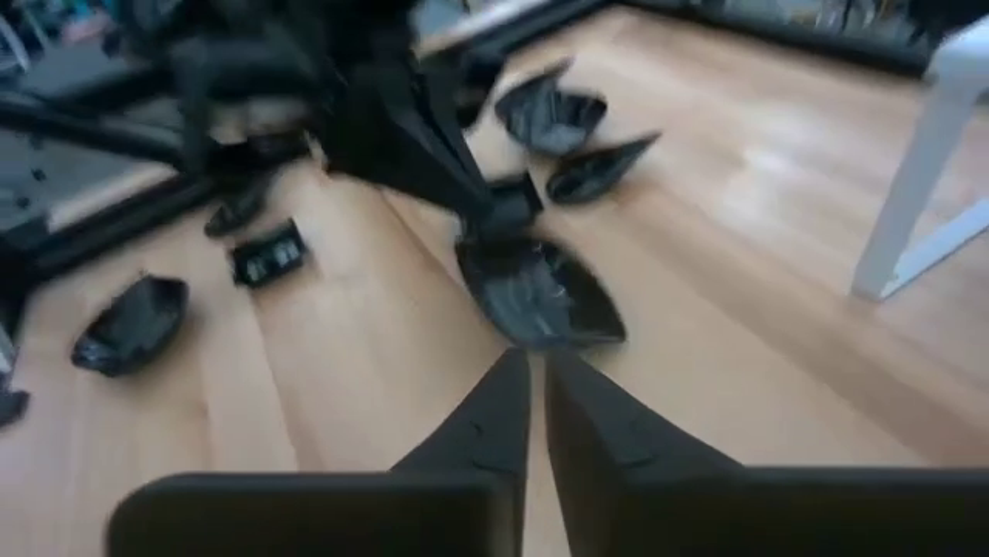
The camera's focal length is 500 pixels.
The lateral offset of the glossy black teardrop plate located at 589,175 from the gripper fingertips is 6.6 cm to the right.
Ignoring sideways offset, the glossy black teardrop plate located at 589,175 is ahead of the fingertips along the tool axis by 30.0 cm.
